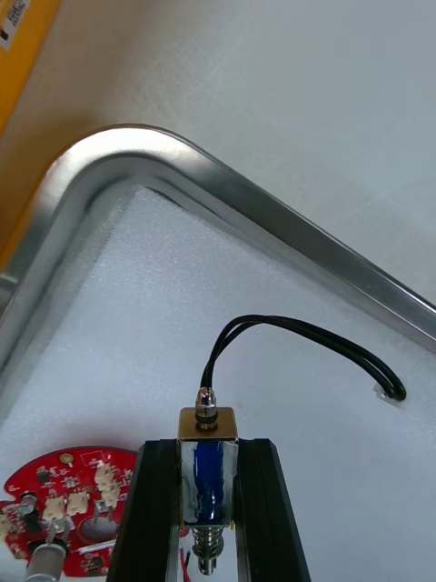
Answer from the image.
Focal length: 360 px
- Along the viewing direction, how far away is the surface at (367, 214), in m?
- 0.165 meters
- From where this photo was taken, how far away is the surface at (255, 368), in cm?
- 17.5 centimeters
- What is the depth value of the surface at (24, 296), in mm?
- 141 millimeters
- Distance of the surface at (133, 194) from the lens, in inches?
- 6.0 inches
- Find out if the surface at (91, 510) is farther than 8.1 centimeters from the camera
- Yes
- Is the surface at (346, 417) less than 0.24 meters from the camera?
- Yes
